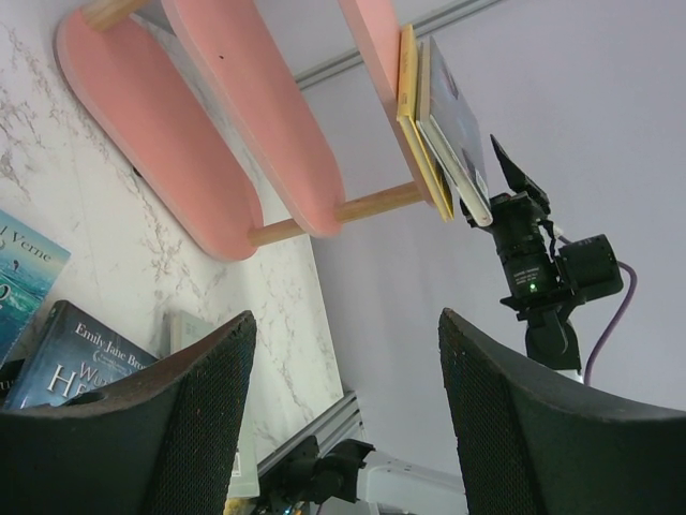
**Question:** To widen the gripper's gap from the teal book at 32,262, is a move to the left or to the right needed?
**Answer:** right

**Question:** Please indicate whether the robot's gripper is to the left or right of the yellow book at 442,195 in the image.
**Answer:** left

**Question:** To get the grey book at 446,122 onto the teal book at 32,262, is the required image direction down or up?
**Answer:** down

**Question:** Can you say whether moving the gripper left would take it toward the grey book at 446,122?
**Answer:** no

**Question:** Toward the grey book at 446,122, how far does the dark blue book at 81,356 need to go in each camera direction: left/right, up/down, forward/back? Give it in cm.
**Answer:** right 36 centimetres, up 24 centimetres and forward 3 centimetres

